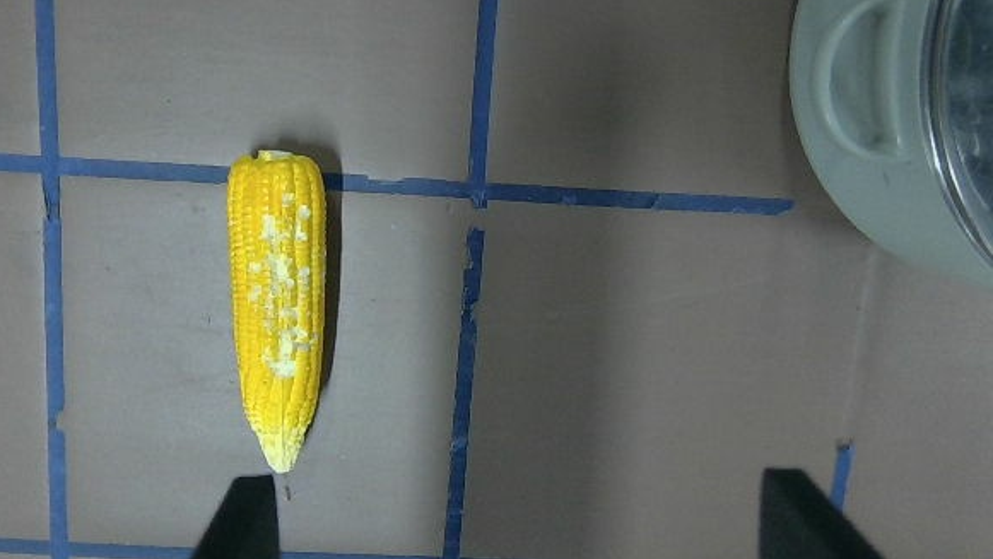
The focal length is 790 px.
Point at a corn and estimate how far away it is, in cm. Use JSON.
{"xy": [277, 190], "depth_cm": 40.0}
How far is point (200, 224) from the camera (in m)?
0.449
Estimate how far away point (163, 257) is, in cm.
45.2
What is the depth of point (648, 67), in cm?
44.1
